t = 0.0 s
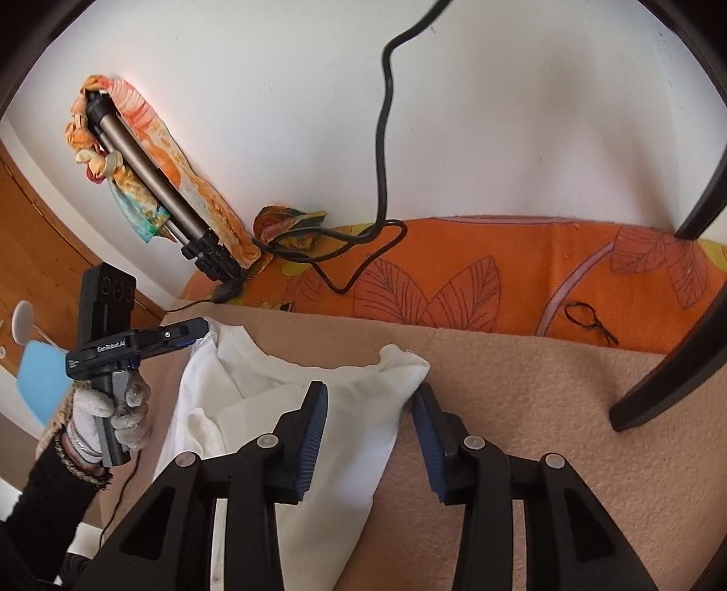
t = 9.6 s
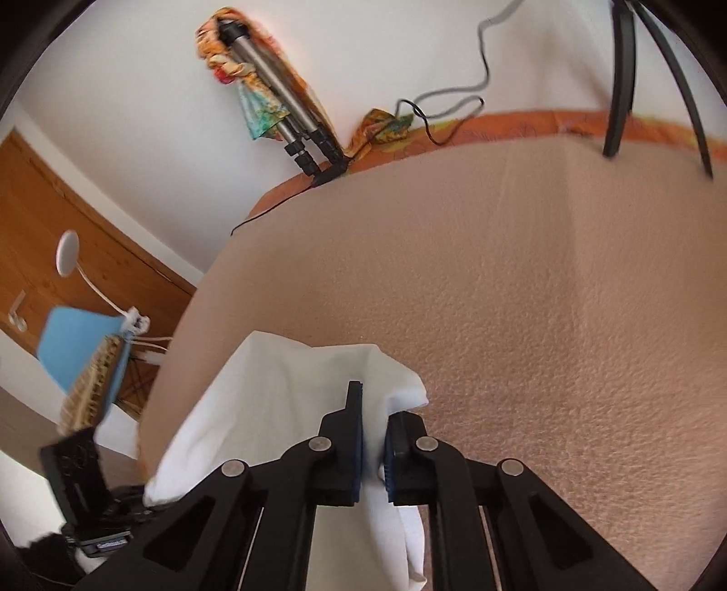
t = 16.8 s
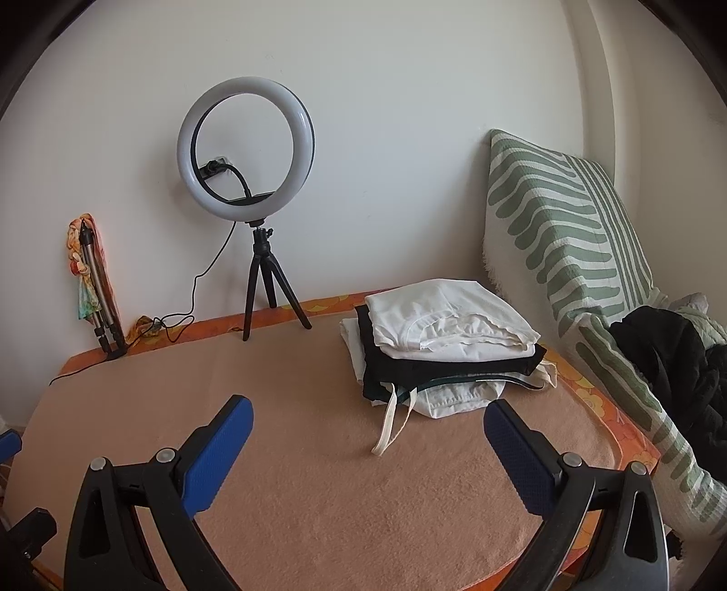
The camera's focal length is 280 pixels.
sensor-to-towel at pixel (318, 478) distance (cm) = 25.3
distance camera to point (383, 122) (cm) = 47.4
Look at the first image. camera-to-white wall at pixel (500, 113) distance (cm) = 9.6
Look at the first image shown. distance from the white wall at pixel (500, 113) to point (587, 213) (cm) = 7.6
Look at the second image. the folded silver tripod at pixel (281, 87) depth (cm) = 26.3
